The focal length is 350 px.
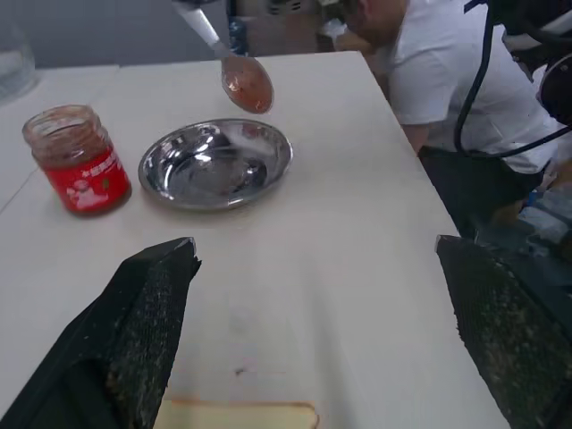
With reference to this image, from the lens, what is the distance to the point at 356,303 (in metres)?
0.23

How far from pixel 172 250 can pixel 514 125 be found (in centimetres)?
89.3

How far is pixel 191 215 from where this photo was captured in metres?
0.30

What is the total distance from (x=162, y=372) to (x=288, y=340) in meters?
0.15

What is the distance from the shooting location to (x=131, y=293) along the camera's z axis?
6.6cm

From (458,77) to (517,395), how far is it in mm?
786

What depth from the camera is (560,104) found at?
228mm

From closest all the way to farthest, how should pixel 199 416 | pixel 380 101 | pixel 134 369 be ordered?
pixel 134 369 < pixel 199 416 < pixel 380 101

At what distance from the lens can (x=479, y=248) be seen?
82 millimetres

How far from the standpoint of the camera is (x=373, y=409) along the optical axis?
7.18 inches

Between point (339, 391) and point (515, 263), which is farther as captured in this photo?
point (339, 391)

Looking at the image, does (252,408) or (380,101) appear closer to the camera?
(252,408)

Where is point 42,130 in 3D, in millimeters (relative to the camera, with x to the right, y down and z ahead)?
(-187, -67, 265)

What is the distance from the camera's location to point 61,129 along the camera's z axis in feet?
0.88

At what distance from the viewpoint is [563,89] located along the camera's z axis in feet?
0.73

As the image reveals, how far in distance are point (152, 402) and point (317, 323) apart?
163 mm

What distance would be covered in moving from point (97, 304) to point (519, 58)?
32.2cm

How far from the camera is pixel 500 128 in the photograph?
30.51 inches

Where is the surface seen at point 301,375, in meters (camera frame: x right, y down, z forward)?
(0.008, 0.090, 0.197)

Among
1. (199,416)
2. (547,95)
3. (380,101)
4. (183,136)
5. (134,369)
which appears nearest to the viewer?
(134,369)

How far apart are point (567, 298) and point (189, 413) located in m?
0.17

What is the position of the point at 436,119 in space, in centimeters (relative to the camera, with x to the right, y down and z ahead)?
(32.5, -21.2, 75.8)

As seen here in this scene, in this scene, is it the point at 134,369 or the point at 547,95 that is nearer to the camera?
the point at 134,369
